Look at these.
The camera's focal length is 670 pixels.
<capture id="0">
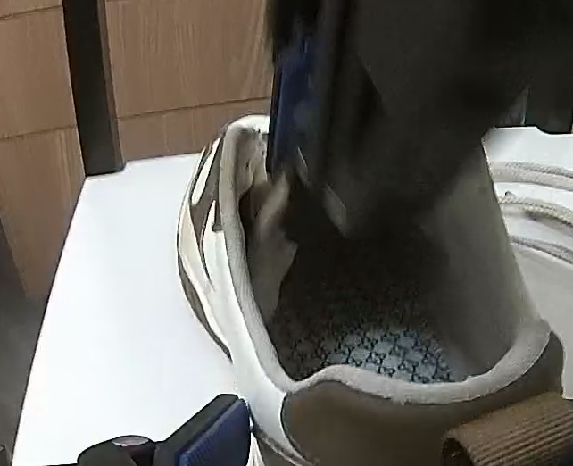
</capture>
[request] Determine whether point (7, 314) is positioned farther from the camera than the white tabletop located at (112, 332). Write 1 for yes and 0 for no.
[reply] 1
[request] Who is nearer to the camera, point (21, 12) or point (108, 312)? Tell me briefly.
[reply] point (108, 312)
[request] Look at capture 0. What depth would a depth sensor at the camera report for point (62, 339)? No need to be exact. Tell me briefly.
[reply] Point (62, 339) sits about 29cm away.
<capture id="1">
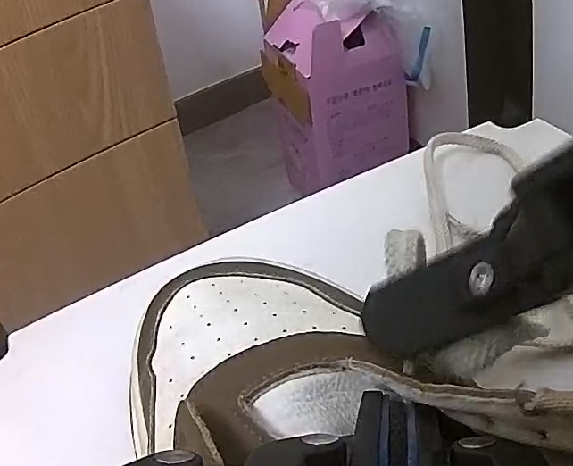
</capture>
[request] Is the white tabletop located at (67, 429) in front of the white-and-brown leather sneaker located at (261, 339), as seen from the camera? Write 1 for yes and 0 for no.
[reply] 0
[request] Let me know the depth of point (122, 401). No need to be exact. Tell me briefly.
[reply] It's 26cm away.
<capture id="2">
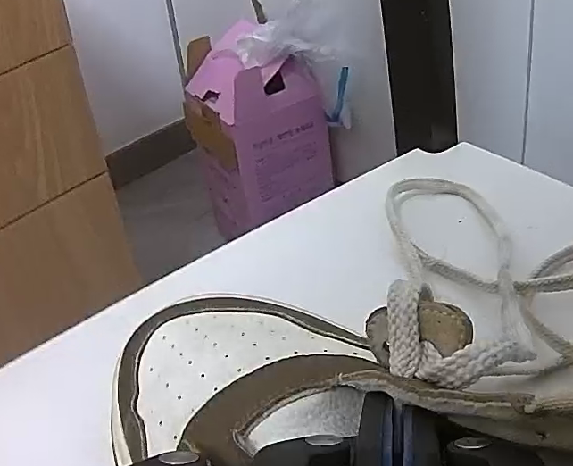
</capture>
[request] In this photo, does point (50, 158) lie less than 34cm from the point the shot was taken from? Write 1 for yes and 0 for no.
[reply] 0
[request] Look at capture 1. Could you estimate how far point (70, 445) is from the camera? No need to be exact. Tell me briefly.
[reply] Maybe 24cm.
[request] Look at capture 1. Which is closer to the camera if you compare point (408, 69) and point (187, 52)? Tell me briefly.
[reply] Point (408, 69) is in front.
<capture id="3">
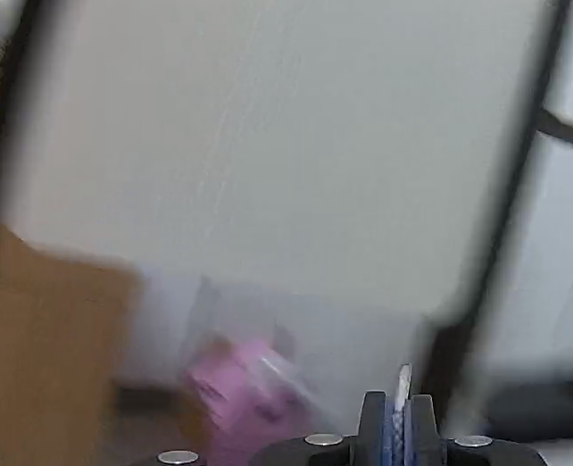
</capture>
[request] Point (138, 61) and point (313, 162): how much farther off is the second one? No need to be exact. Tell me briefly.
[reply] The gap is 5cm.
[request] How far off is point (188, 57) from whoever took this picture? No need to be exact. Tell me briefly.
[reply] Estimated at 33cm.
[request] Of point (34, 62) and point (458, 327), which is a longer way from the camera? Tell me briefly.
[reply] Looks like point (458, 327).
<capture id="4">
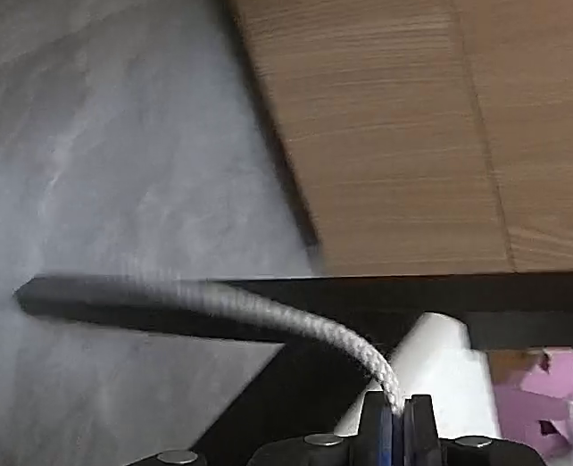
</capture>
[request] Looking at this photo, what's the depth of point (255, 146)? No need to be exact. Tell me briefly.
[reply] Point (255, 146) sits about 78cm away.
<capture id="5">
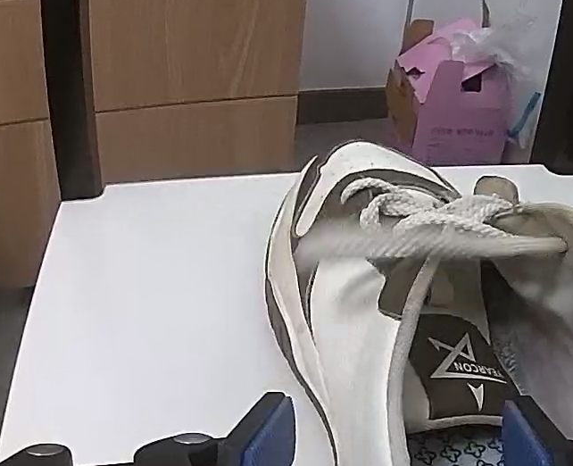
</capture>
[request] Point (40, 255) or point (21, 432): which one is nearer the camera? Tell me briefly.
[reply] Point (21, 432) is nearer the lens.
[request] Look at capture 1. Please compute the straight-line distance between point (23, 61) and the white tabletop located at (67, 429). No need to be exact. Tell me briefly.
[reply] Around 42cm, point to point.
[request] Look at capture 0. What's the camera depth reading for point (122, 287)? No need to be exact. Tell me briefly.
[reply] It's about 32cm away.
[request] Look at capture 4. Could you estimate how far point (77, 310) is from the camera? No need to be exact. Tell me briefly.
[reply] Depth: 48cm.
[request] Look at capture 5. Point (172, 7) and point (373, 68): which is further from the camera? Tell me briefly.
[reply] Point (373, 68) is more distant.
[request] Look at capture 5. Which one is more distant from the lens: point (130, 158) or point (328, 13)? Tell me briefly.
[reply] It's point (328, 13).
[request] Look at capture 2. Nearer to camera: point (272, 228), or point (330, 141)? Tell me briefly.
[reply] I'd say point (272, 228).
